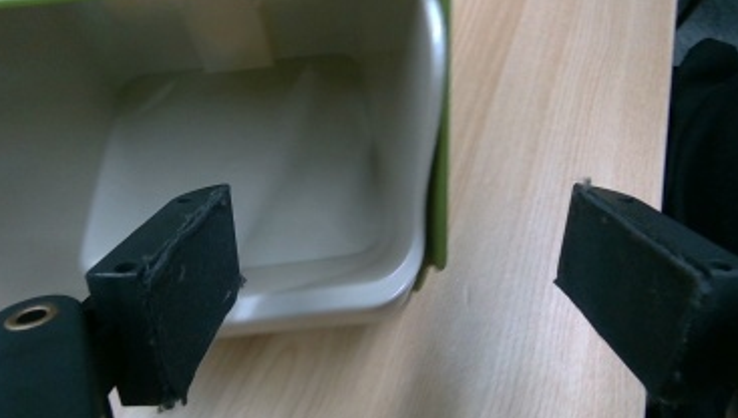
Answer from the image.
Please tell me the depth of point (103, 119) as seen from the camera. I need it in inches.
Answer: 8.4 in
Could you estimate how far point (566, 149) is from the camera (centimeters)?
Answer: 20.3 cm
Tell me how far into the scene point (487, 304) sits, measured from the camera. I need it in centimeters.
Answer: 16.9 cm
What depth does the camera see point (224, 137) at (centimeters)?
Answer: 21.1 cm
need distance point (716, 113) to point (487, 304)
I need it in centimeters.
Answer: 18.9 cm
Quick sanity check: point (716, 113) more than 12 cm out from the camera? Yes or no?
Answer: yes
